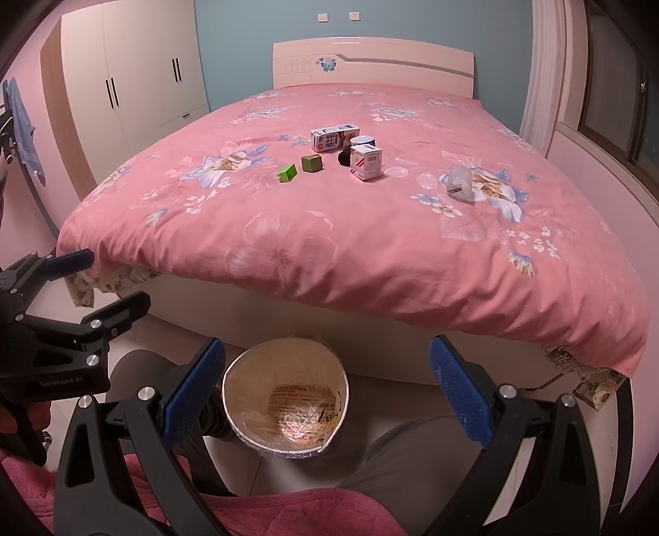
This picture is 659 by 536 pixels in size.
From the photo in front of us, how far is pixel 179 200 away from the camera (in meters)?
0.445

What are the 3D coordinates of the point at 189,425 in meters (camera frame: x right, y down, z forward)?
(-0.049, 0.055, 0.068)

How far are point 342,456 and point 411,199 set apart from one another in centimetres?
65.0

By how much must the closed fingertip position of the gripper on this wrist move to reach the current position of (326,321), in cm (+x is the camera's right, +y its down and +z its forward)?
(-0.2, 7.1, 39.4)

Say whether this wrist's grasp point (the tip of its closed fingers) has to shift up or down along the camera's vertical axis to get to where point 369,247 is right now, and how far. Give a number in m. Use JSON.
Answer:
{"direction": "up", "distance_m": 0.065}

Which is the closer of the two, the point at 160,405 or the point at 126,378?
the point at 160,405

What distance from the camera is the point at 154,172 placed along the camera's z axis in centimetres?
60.0

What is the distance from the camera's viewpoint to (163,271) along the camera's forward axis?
0.380m

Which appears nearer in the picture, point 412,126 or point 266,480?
point 266,480

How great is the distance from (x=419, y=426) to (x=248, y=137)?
826 millimetres

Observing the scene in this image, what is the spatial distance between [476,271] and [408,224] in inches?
4.23

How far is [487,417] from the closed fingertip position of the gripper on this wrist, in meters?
0.087

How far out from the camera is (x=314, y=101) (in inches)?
45.28

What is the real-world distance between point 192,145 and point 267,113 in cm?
44.5

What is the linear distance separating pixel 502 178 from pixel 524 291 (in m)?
0.356

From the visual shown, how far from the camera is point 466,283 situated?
0.273 m

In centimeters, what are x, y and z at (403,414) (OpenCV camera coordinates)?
(22.2, 41.6, 62.0)

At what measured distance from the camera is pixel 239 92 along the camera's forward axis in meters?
2.035

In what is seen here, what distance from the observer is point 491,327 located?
10.90 inches

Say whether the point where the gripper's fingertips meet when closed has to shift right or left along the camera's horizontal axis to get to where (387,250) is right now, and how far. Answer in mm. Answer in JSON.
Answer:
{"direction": "right", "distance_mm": 72}

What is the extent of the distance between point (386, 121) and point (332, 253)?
735 mm

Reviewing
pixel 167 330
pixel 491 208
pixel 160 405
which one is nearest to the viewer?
pixel 160 405

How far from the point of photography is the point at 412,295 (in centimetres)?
29.0

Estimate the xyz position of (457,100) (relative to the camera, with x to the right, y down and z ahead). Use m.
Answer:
(0.982, -1.273, 1.388)

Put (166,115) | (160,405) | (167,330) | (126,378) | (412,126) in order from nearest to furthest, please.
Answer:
(160,405), (126,378), (412,126), (167,330), (166,115)

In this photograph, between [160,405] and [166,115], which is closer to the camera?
[160,405]

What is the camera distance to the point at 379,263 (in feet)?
0.964
